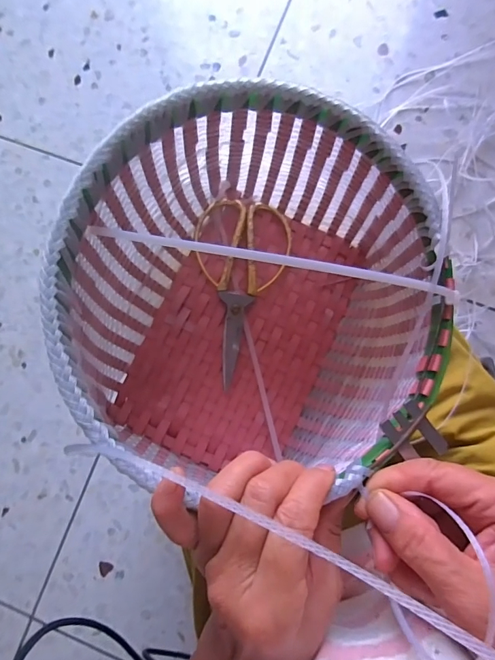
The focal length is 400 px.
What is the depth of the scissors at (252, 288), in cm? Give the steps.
Edges: (291, 230), (222, 382)
True span across the line of sight ≈ 16.0 cm
Apparent span = sqrt((291 - 222)^2 + (382 - 230)^2) = 167 px
Distance = focal length * true span / apparent span = 400 * 16.0 / 167 = 38.3 cm
